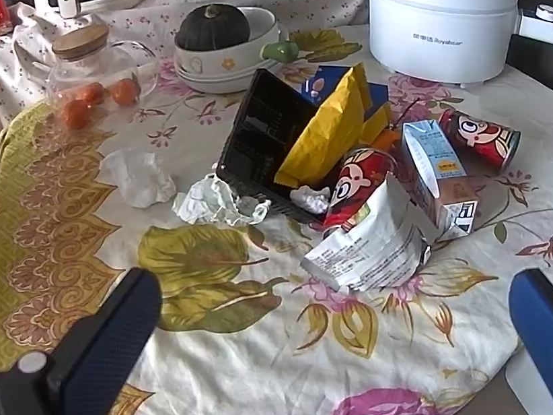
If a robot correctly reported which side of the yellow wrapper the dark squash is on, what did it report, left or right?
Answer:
Left.
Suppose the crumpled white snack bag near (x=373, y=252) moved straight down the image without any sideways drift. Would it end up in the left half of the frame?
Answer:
No.
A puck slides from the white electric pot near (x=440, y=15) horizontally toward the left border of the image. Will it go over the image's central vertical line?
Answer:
Yes.
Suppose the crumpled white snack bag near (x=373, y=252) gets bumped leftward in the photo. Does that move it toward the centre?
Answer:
Yes.
